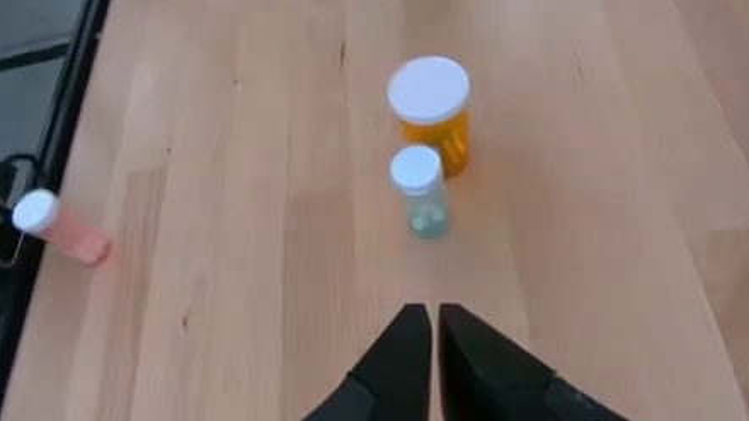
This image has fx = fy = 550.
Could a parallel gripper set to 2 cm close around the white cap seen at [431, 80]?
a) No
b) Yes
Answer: a)
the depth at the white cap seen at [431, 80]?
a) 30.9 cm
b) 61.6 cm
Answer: a)
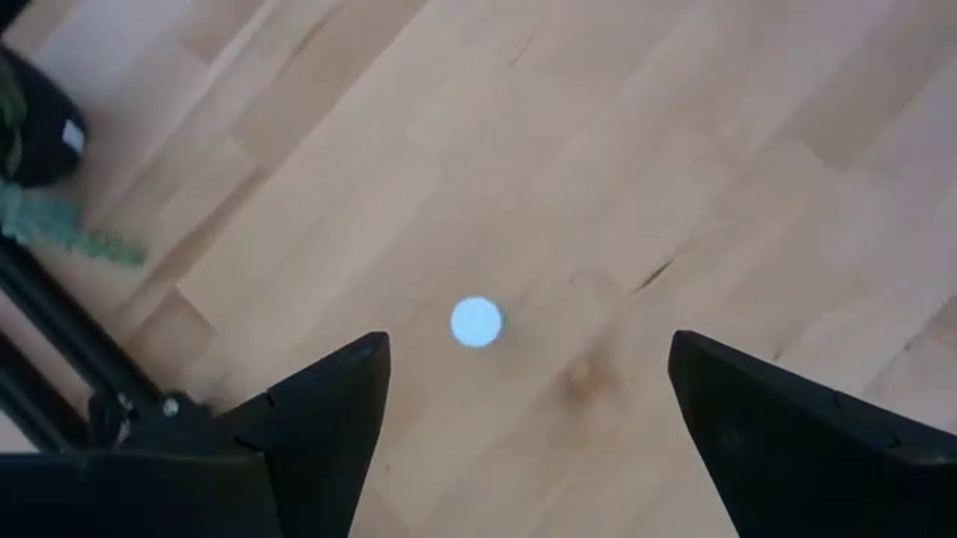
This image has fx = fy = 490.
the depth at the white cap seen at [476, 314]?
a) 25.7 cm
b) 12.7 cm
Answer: a)
